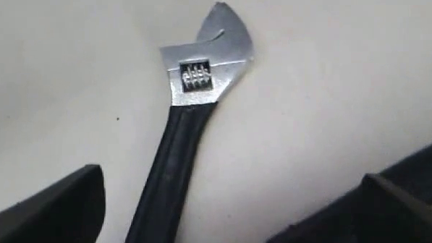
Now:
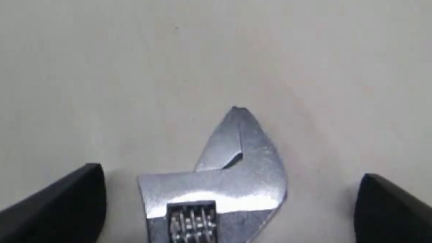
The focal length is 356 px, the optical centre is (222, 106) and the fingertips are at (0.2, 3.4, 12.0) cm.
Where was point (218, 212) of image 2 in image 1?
[211, 65]
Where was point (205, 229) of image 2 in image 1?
[204, 76]
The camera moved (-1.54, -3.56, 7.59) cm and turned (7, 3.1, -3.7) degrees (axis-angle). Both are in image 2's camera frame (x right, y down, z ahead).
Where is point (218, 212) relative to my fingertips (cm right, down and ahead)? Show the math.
Same point in image 1: (211, 65)
Lens distortion: small
With the camera's turn undone = (211, 65) rotated by (-7, -3.1, 3.7) degrees = (193, 107)
Parallax in y = 107 − 212 = -105 px
Pixels from centre = 107 − 106 = 1 px
Depth = (focal length × move down − pixels from centre × move ahead) ÷ parallax = (356 × (-3.56) − 1 × 7.59) ÷ (-105) = (-1267.36 − 7.59) ÷ (-105) = -1274.95 ÷ (-105) = 12.1 cm
Right of the camera = (x − centre x) × depth ÷ focal length = (218 − 222) × 12.1 ÷ 356 = -0.1 cm
Down from the camera = (y − centre y) × depth ÷ focal length = (212 − 106) × 12.1 ÷ 356 = 3.6 cm
From the fingertips = (right, down, depth) − fingertips = (-0.1, 3.6, 12.1) − (0.2, 3.4, 12.0) = (-0.3, 0.2, 0.1) cm
Between the fingers? yes
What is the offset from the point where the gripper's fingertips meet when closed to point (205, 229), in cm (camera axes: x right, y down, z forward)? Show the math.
Same point in image 1: (204, 76)
Lens distortion: small
With the camera's turn undone = (204, 76) rotated by (-7, -3.1, 3.7) degrees = (185, 118)
Parallax in y = 118 − 229 = -111 px
Pixels from centre = 118 − 106 = 12 px
Depth = (focal length × move down − pixels from centre × move ahead) ÷ parallax = (356 × (-3.56) − 12 × 7.59) ÷ (-111) = (-1267.36 − 91.08) ÷ (-111) = -1358.44 ÷ (-111) = 12.2 cm
Right of the camera = (x − centre x) × depth ÷ focal length = (205 − 222) × 12.2 ÷ 356 = -0.6 cm
Down from the camera = (y − centre y) × depth ÷ focal length = (229 − 106) × 12.2 ÷ 356 = 4.2 cm
From the fingertips = (right, down, depth) − fingertips = (-0.6, 4.2, 12.2) − (0.2, 3.4, 12.0) = (-0.8, 0.8, 0.2) cm
Between the fingers? yes
